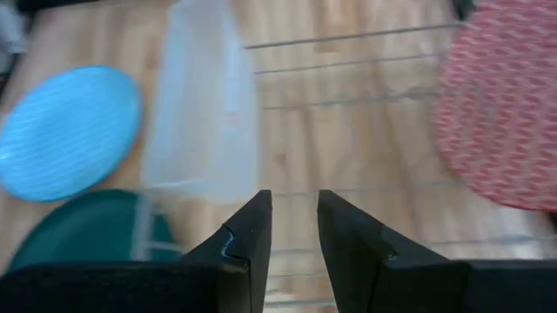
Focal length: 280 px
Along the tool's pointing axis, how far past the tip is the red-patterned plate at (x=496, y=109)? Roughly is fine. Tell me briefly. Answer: Close to 18 cm.
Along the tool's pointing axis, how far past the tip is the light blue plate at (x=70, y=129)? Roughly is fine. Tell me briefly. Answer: Close to 30 cm.
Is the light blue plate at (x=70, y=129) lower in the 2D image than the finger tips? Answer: No.
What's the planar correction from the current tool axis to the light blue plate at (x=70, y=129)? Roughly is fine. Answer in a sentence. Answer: Move 31 cm to the left and 5 cm down.
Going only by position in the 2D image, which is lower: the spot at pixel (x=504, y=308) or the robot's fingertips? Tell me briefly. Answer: In the 2D image, the spot at pixel (x=504, y=308) appears lower than the robot's fingertips.
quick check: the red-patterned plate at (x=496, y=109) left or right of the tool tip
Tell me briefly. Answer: From what I can see, right.
